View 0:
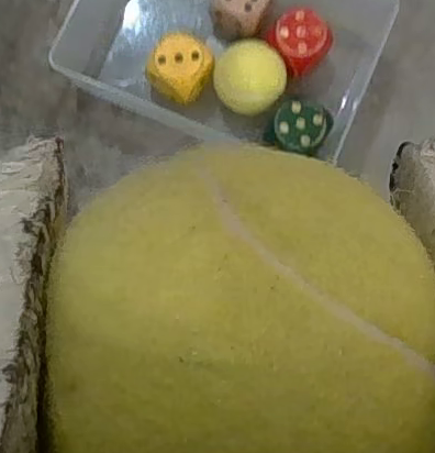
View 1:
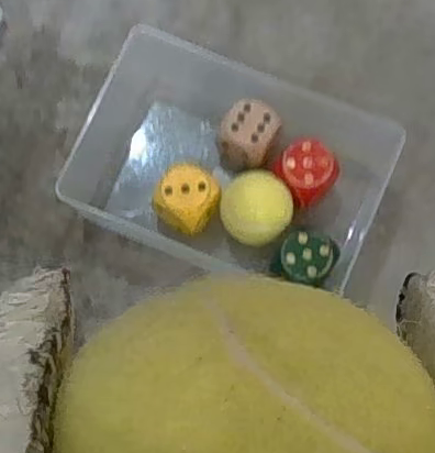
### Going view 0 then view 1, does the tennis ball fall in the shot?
yes

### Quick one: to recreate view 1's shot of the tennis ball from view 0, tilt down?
no

